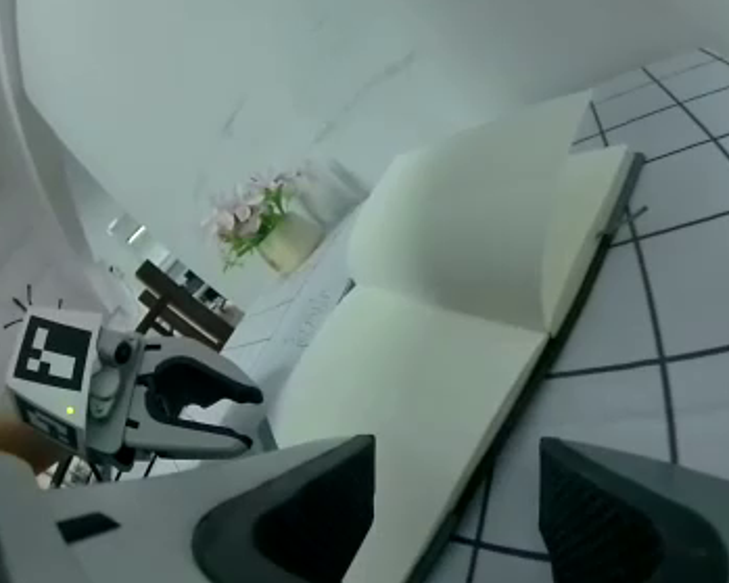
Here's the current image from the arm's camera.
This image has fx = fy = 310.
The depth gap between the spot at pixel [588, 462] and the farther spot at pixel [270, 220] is 48.3 cm.
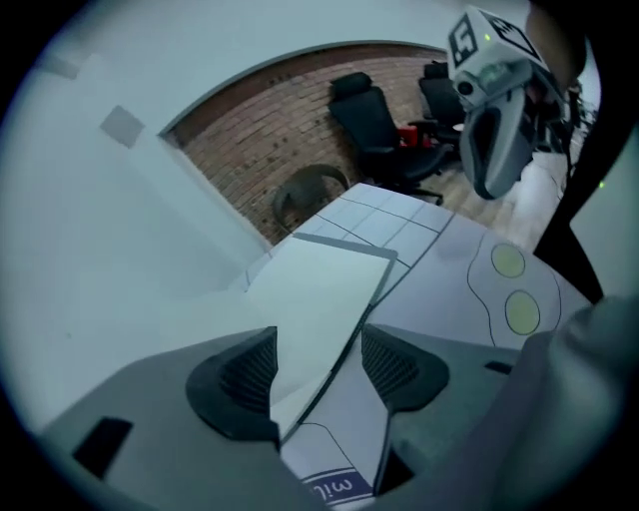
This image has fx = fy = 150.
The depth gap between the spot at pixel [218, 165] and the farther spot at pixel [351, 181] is 51.8 cm.
